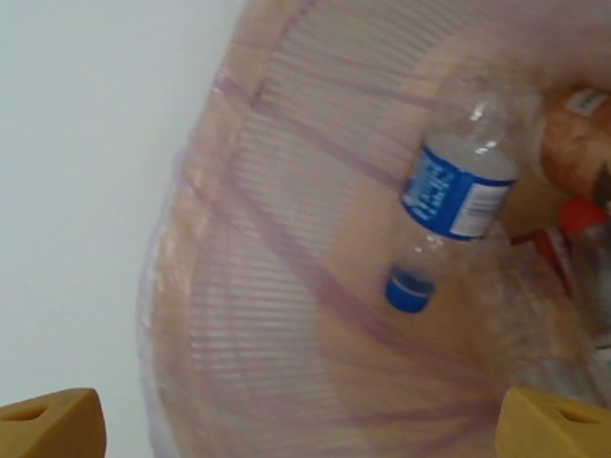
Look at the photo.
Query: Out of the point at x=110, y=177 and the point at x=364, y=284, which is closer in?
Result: point at x=364, y=284
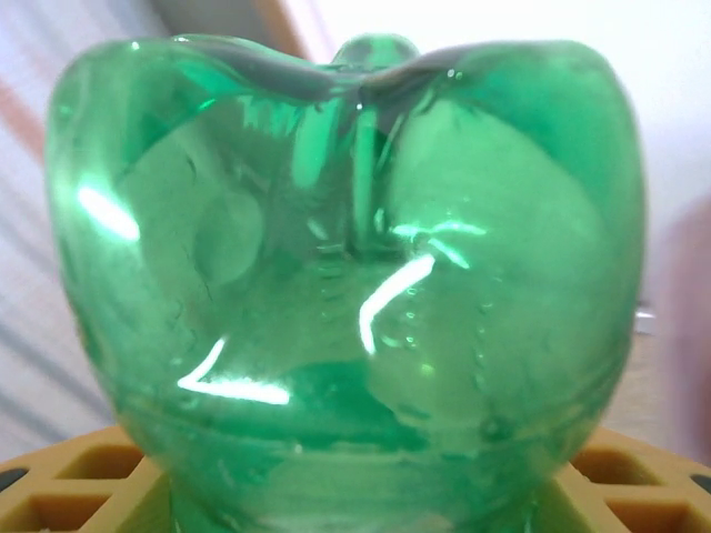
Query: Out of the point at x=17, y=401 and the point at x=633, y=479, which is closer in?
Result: point at x=633, y=479
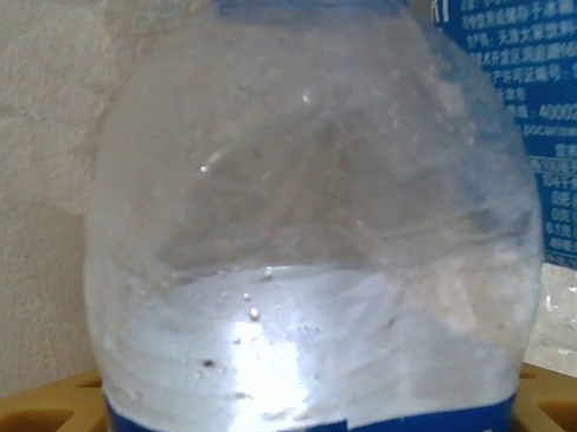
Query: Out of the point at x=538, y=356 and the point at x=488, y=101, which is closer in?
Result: point at x=488, y=101
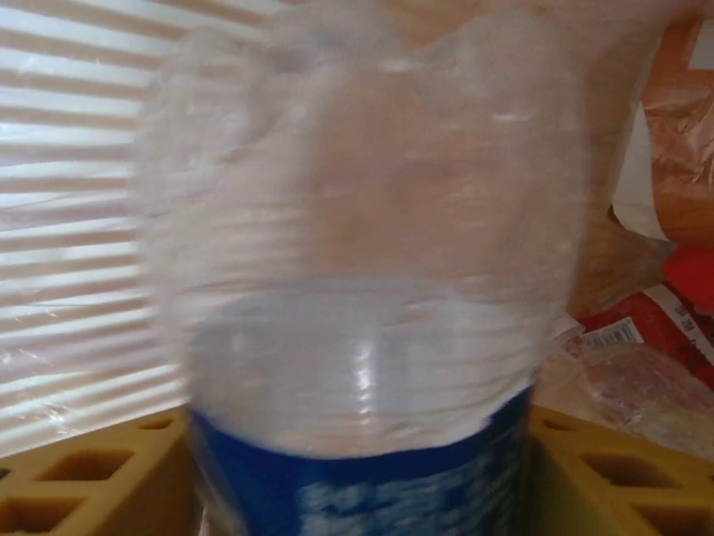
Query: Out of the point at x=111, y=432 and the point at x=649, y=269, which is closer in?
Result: point at x=111, y=432
